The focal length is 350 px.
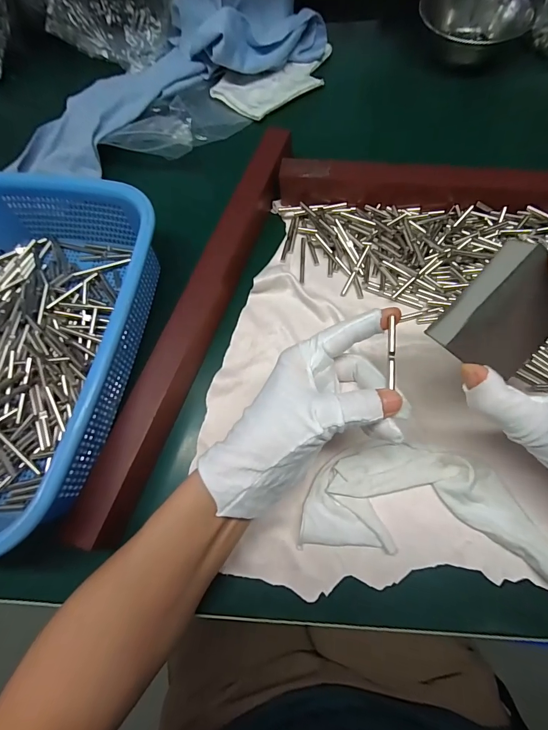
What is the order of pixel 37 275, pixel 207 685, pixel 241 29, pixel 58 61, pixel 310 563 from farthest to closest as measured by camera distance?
1. pixel 58 61
2. pixel 207 685
3. pixel 241 29
4. pixel 37 275
5. pixel 310 563

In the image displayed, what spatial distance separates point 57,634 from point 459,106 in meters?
0.67

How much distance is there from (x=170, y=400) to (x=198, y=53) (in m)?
0.42

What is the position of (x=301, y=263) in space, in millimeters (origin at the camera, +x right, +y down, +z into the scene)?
(29, -101, 336)

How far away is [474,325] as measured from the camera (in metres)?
0.18

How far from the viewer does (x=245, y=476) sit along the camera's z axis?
20.1cm

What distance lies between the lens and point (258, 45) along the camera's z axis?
1.310 ft

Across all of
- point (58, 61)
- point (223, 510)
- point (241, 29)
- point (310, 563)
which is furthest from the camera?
point (58, 61)

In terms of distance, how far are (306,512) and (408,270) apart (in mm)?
220

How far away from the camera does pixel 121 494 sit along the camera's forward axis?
251 millimetres

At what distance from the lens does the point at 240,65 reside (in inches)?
15.59

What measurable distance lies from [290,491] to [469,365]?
0.15m

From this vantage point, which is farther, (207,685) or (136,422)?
(207,685)

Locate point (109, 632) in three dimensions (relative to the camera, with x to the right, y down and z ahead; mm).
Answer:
(-91, 150, 214)

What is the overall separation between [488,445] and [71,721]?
0.30m

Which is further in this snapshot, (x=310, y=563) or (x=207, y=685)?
(x=207, y=685)

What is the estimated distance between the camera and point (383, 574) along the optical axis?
24.6 cm

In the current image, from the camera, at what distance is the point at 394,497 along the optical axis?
10.27 inches

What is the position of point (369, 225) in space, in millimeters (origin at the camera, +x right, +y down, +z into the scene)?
(96, -137, 330)

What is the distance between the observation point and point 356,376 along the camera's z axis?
0.758ft

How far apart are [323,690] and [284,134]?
0.55 meters

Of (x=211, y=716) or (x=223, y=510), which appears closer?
(x=223, y=510)

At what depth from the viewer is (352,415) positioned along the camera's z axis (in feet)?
0.64
